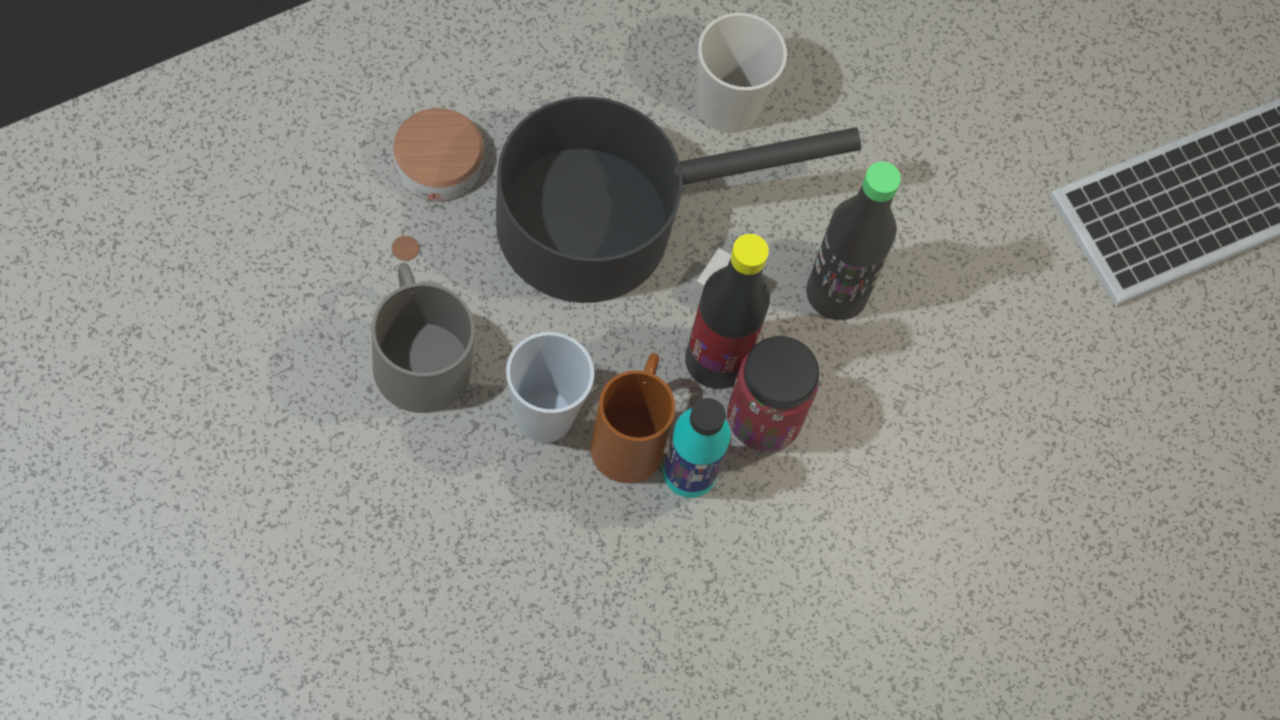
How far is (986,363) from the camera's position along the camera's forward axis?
2.207m

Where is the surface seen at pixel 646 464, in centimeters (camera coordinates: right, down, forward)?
(0.6, 9.3, 208.9)

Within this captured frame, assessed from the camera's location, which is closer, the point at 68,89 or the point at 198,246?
the point at 198,246

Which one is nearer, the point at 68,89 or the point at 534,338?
the point at 534,338

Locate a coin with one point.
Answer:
[405, 248]

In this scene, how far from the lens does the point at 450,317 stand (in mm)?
2134

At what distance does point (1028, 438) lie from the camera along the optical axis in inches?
85.83

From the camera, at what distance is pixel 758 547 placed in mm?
2112

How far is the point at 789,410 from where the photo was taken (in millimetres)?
2064

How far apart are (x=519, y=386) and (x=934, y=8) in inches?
23.84

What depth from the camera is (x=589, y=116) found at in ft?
7.216

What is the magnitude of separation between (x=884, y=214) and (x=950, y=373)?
0.722 feet

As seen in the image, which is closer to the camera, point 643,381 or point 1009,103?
point 643,381

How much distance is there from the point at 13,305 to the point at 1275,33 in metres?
1.275

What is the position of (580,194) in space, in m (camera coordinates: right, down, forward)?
(-0.057, -0.158, 2.233)

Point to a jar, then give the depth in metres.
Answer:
(773,393), 2.050 metres

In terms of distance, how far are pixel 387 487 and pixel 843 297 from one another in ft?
1.485

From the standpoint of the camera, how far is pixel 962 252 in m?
2.252

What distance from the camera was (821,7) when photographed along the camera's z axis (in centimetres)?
234.8
